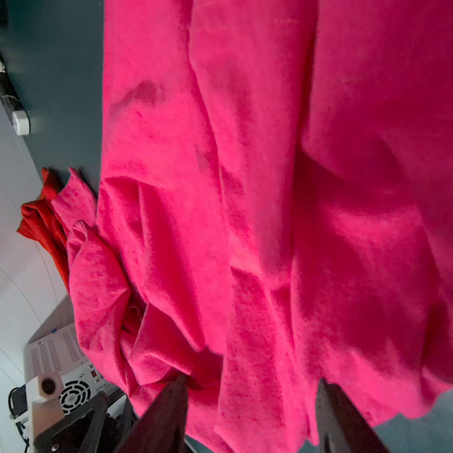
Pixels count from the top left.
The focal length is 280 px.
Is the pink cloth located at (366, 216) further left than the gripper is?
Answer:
No
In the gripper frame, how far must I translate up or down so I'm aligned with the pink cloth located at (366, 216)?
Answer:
Up: 5.2 cm
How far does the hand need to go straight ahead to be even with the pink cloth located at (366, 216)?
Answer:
2.7 cm
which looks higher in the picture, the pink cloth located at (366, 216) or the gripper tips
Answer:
The pink cloth located at (366, 216)
